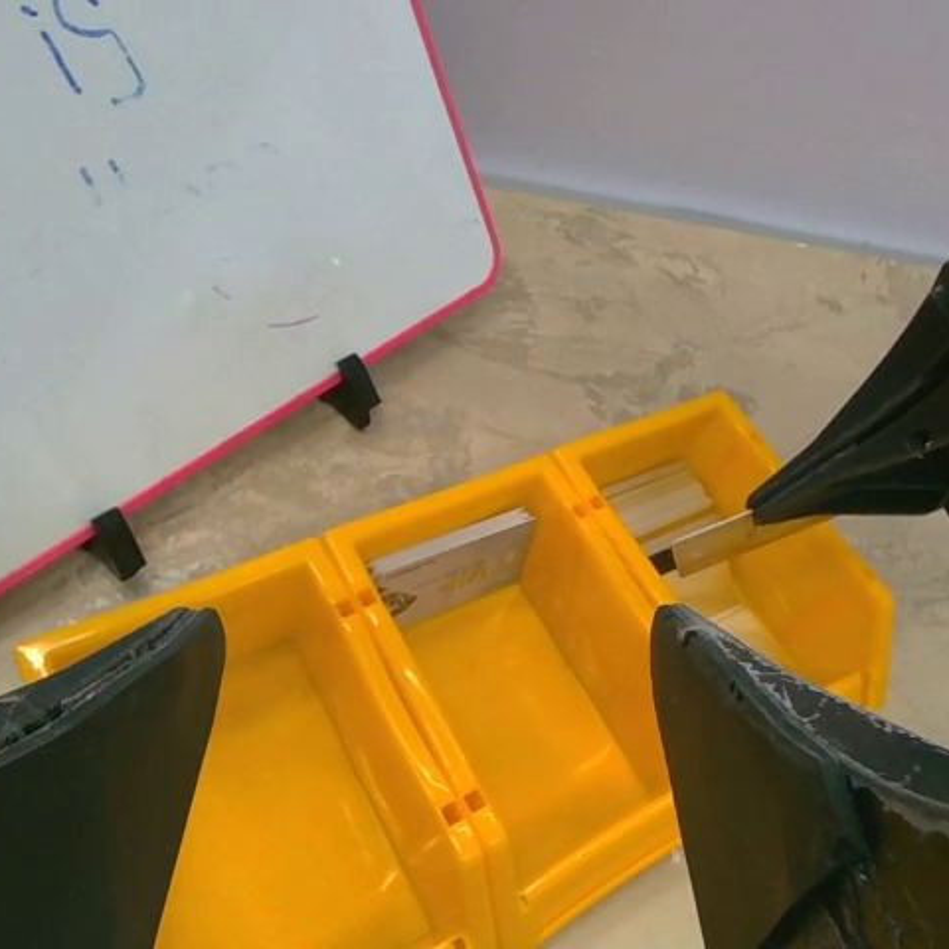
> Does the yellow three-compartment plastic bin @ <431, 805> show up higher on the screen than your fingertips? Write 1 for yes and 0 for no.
0
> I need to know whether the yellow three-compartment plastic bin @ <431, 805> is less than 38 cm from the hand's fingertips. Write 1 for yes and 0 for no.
1
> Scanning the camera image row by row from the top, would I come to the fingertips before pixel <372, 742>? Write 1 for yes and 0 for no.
1
